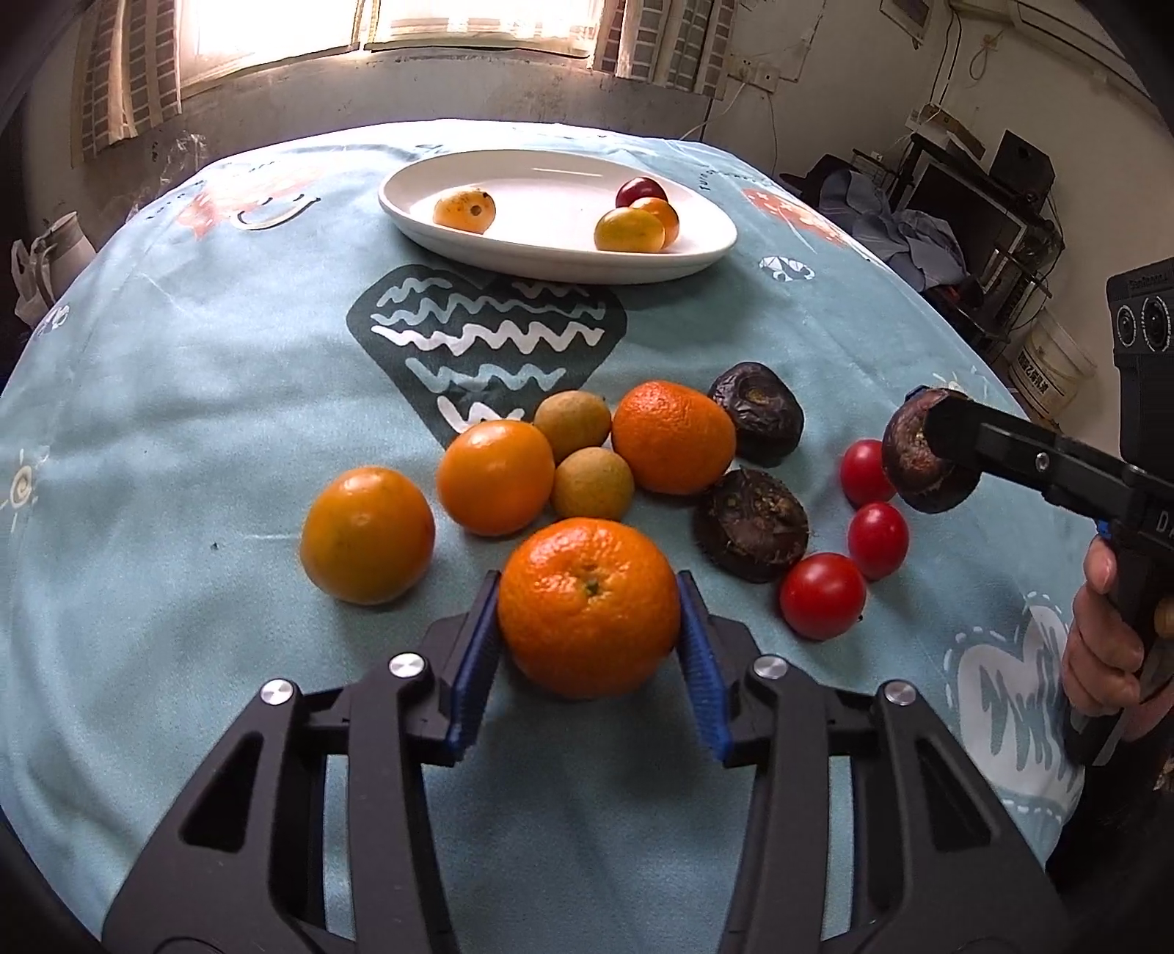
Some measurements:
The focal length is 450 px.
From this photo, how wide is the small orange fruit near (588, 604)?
Approx. 43 millimetres.
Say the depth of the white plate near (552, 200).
Approx. 319 millimetres.
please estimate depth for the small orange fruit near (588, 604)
Approx. 93 millimetres.
